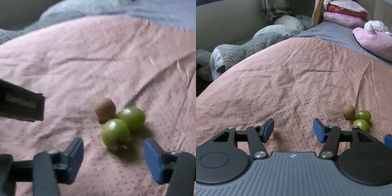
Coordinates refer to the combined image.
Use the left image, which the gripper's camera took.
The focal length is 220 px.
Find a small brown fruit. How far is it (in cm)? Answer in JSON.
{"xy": [105, 108], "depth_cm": 24.9}
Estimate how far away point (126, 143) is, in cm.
22.4
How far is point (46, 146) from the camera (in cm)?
21.9
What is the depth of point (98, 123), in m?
0.25
